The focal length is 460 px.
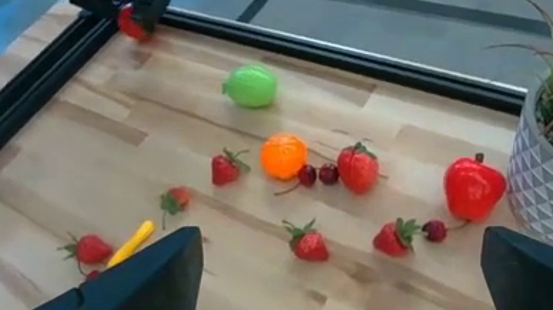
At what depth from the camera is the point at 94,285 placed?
3.00 inches

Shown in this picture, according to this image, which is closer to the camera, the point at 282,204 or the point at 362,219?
the point at 362,219

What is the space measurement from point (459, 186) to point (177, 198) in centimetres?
30.7

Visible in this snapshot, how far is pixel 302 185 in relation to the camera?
0.52m

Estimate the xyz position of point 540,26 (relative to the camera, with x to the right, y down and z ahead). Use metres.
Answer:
(1.050, -0.513, 1.773)

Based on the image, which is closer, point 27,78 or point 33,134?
point 33,134

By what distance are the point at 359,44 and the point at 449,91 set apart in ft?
4.85

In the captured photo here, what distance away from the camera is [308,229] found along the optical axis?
0.46 meters

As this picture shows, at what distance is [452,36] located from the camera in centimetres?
185.5

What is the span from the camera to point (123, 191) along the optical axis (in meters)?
0.58

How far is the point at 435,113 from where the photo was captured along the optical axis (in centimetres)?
53.2

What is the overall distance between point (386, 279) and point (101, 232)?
33.2 cm

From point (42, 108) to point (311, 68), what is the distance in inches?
16.17

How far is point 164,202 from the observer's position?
54.4 centimetres

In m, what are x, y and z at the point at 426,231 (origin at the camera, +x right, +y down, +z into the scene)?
(0.147, 0.074, 0.443)

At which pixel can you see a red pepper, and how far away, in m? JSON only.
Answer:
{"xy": [473, 188], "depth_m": 0.418}

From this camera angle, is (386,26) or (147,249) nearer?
(147,249)

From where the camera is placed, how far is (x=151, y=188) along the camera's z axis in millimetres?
575
